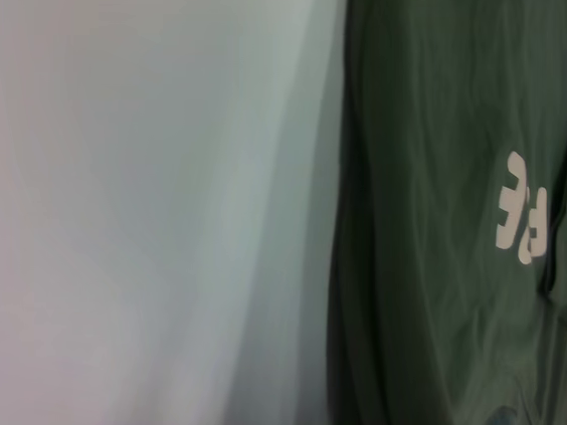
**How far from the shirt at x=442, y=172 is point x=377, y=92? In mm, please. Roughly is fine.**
64 millimetres

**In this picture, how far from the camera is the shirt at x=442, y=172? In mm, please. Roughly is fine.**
249 millimetres

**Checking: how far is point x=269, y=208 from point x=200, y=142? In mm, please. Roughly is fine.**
33 millimetres

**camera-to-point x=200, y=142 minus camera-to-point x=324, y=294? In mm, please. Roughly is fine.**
-48 millimetres

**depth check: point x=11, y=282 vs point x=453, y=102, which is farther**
point x=453, y=102

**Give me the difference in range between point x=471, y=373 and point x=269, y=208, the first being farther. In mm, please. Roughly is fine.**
114 millimetres

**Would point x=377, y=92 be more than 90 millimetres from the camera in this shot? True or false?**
true

